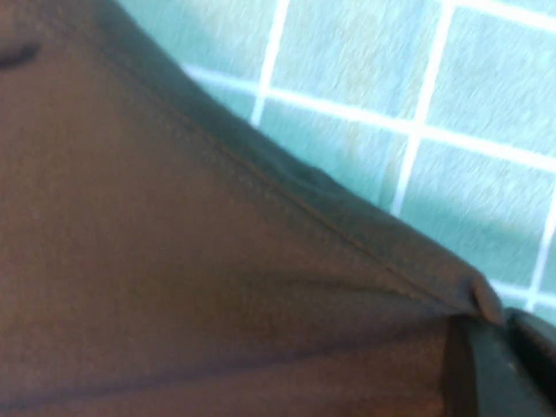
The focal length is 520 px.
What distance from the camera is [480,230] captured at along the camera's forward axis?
0.151 metres

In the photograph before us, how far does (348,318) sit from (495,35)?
0.301 ft

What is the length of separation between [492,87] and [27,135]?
136 millimetres

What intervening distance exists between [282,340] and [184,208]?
4.9 cm

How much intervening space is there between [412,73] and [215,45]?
0.058 m

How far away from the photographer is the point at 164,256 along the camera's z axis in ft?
0.514

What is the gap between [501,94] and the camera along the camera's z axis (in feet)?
0.493

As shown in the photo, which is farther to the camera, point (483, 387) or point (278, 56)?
point (278, 56)

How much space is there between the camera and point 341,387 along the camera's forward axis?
0.157 m

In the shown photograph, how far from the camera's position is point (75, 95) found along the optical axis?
0.513 ft

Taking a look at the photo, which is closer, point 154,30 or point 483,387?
point 483,387

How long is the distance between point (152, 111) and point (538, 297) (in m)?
0.126

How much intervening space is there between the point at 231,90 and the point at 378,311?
0.078 metres

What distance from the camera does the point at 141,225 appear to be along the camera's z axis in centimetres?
15.7

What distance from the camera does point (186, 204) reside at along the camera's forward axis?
15.5cm

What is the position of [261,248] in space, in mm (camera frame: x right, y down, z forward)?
(-5, 12, 154)

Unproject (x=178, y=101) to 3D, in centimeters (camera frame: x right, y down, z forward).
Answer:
(-2.9, -3.2, 15.7)

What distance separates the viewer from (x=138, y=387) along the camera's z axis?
0.520ft

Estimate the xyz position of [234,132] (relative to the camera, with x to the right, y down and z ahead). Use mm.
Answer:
(-13, -23, 158)

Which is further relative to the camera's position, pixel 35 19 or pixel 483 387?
pixel 35 19

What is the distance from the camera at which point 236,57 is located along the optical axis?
0.513ft
